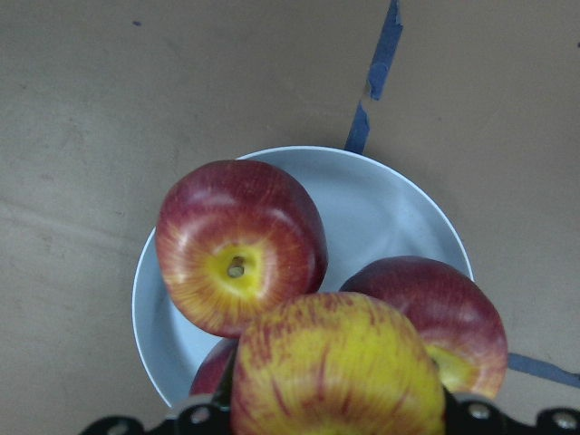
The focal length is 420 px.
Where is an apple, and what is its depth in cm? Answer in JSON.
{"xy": [335, 372], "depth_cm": 10.3}
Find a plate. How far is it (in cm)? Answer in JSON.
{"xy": [408, 208], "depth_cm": 21.9}
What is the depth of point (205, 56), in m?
0.219
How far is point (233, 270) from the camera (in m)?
0.164
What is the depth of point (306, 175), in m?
0.216
